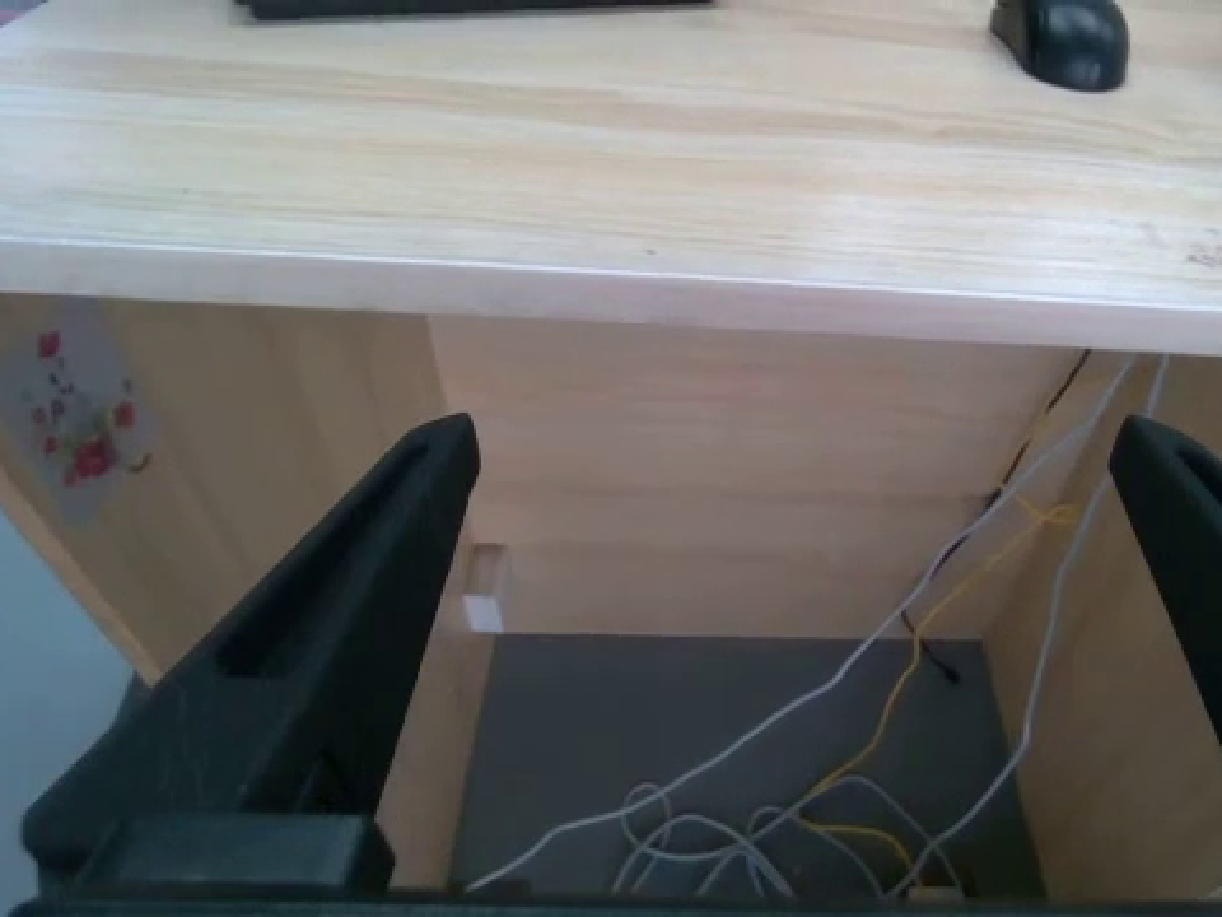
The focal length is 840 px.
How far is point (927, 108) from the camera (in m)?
0.350
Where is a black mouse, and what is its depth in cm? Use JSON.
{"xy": [1065, 36], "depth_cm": 38.3}
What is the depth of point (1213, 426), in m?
0.759
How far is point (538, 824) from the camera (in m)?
1.044
